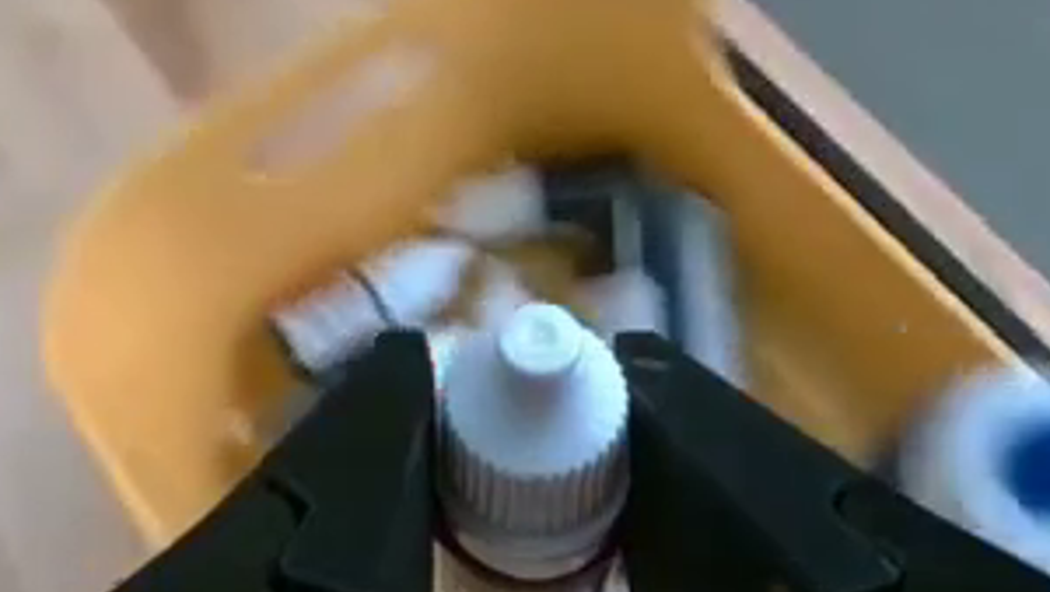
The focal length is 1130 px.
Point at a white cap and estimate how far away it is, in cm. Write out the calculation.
Position in the image: (530, 387)
Endpoints: (533, 303), (533, 579)
Apparent size = 579 − 303 = 276 px
Real size ≈ 2.3 cm
Distance = focal length × real size / apparent size = 1130 × 2.3 / 276 = 9.4 cm
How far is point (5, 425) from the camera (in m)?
0.26
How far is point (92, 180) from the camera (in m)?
0.28
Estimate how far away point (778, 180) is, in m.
0.23
